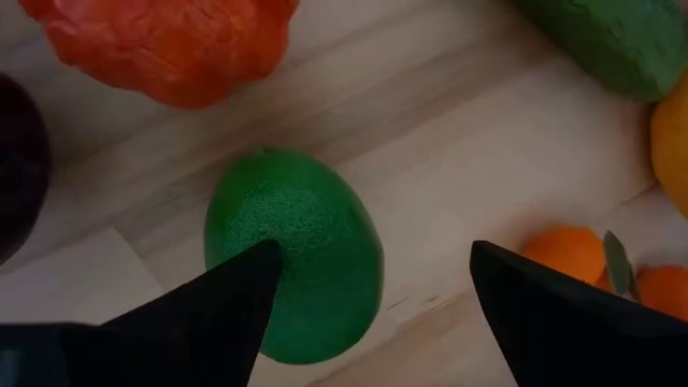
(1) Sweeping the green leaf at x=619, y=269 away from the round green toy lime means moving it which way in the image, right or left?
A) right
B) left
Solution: A
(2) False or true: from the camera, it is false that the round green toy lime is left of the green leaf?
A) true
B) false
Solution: B
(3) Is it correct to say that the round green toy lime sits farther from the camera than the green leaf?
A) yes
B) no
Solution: B
